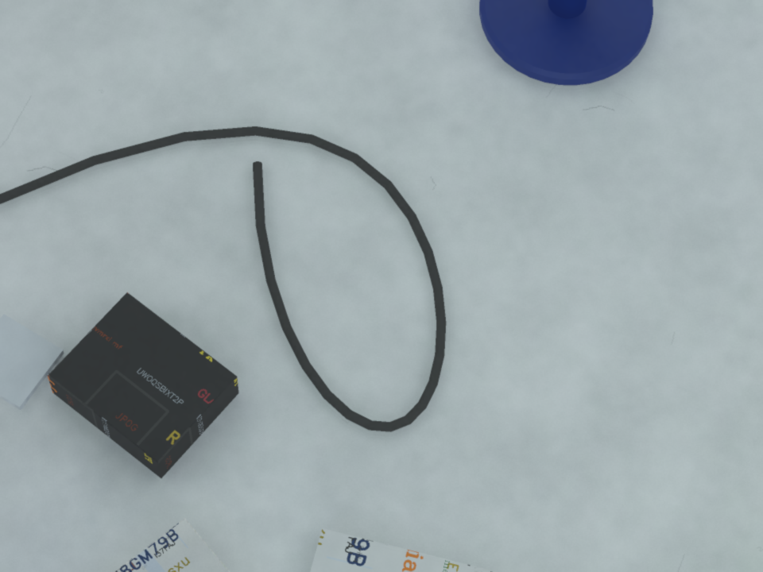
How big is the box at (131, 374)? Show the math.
Physical span ~ 9.7 cm
Opposite edges: (84, 336), (203, 431)
Span in pixels = sqrt((203 - 84)**2 + (431 - 336)**2) = 152 px
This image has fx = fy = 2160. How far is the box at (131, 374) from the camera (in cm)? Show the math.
Distance = focal length * physical span / span in pixels = 2160 * 9.7 / 152 = 137.8 cm
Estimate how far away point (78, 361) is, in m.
1.371
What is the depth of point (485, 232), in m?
1.449
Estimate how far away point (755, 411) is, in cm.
139.8
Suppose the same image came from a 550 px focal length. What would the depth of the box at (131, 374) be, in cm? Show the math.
Distance = focal length * physical span / span in pixels = 550 * 9.7 / 152 = 35.1 cm
